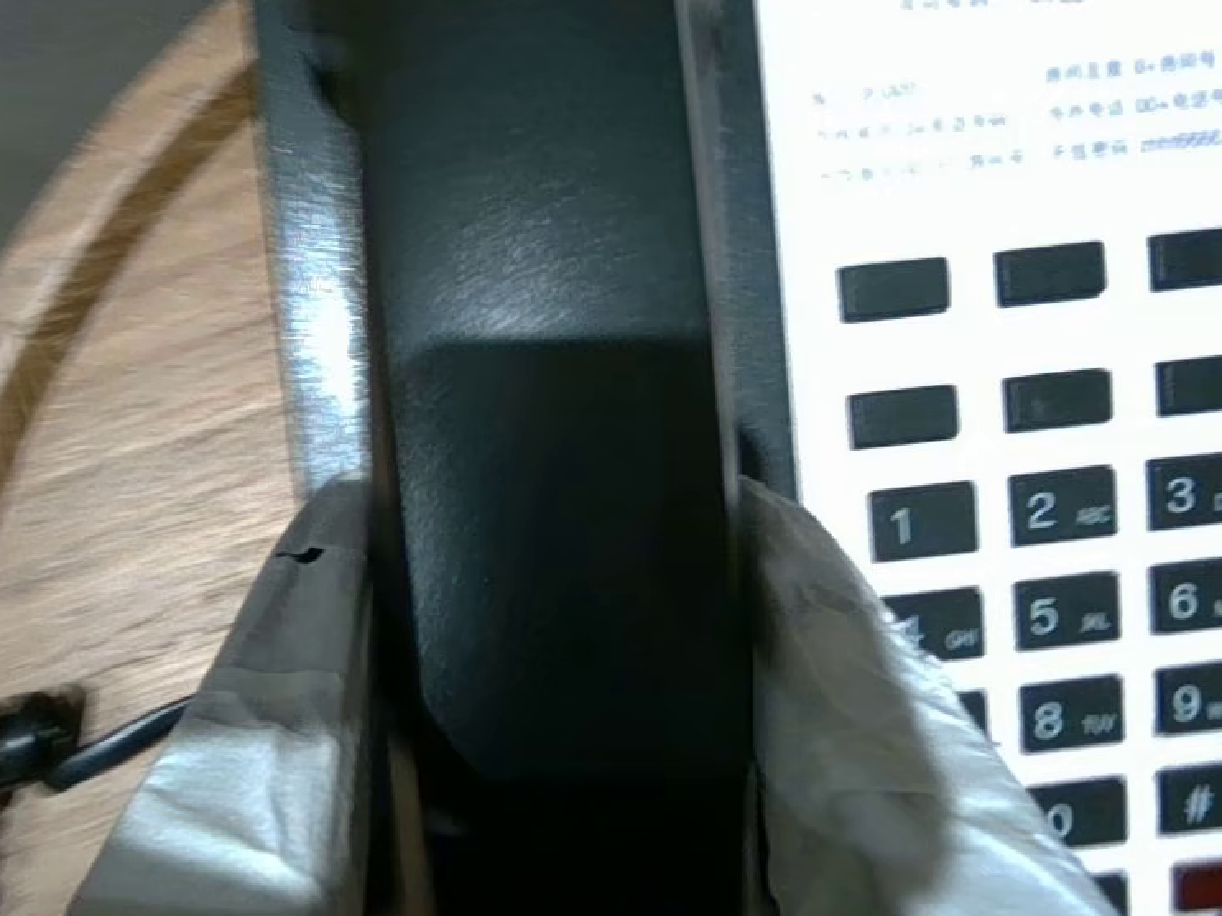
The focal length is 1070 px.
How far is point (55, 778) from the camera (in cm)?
19.4
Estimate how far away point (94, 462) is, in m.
0.20
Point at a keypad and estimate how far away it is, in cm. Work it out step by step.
Pixel: (1063, 604)
Opposite edges: (1015, 617), (1118, 604)
Size in the image = sqrt((1118 - 1015)^2 + (617 - 604)^2) = 104 px
True size: about 1.5 cm
Distance from the camera = focal length * true size / size in the image = 1070 * 1.5 / 104 = 15.4 cm
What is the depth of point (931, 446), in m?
0.15
